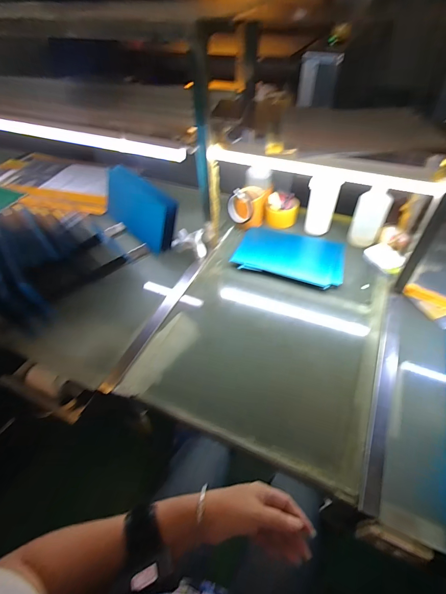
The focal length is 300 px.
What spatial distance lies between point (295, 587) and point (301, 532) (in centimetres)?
18.7

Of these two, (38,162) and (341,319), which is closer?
(341,319)

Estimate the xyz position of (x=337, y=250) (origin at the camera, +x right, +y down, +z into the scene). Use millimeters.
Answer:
(324, -133, 862)

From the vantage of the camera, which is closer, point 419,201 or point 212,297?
point 212,297

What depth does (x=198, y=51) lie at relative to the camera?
1.877 feet

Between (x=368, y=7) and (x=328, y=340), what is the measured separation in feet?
6.018

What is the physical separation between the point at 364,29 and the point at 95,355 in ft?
6.673

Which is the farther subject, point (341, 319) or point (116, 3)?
point (116, 3)

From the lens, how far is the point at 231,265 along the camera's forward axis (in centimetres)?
82.8

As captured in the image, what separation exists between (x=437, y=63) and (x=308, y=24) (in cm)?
99.3

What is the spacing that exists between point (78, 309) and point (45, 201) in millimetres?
319

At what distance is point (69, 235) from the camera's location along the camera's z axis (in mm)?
799

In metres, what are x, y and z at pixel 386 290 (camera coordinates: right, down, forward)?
(0.405, -0.016, 0.751)

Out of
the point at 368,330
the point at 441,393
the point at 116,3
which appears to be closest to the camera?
the point at 441,393

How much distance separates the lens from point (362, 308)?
733mm

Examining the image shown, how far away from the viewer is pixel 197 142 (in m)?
0.663

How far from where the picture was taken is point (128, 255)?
81.2 centimetres

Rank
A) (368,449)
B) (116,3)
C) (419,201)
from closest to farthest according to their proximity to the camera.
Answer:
(368,449) < (419,201) < (116,3)

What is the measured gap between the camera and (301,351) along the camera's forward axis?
65.6 cm

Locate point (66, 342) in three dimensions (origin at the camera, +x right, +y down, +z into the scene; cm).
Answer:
(-37.0, 10.7, 71.6)

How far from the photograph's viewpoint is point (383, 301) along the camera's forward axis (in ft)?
2.404

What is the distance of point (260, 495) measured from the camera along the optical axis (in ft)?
1.279

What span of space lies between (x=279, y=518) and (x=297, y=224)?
77.4 cm
